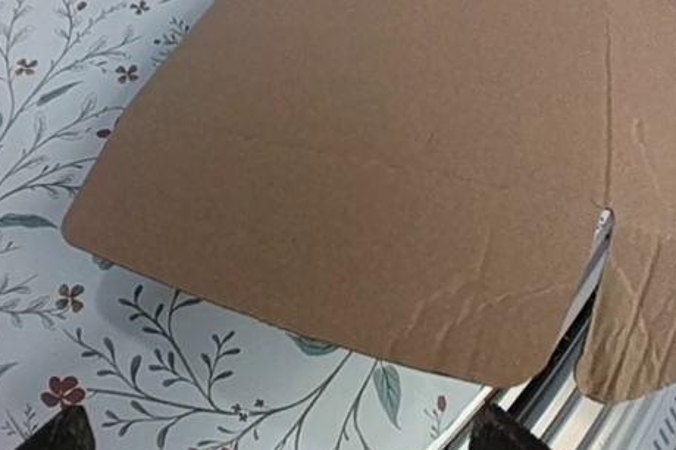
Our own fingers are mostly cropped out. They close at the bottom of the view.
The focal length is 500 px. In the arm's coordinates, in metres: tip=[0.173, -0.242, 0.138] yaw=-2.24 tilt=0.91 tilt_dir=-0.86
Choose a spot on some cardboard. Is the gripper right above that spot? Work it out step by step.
Cardboard: at (375, 159)
Where the gripper would land: (208, 422)
Gap right in the image ≈ 0.033 m
Gap up in the image ≈ 0.078 m
Image right, in the arm's axes = (cos(yaw), sin(yaw)) = (cos(-2.24), sin(-2.24)) = (-0.620, -0.784)
Image up, in the arm's axes = (-sin(yaw), cos(yaw)) = (0.784, -0.620)
Move = gap right * image right + gap up * image up = 0.033 * (-0.620, -0.784) + 0.078 * (0.784, -0.620) = (0.041, -0.074) m
Target = tip + move = (0.173, -0.242) + (0.041, -0.074) = (0.214, -0.316) m
Distance to move = sqrt(0.041^2 + (-0.074)^2) = 0.085 m
Lined up (within 0.02 m)? 0.085 >= 0.02, so no
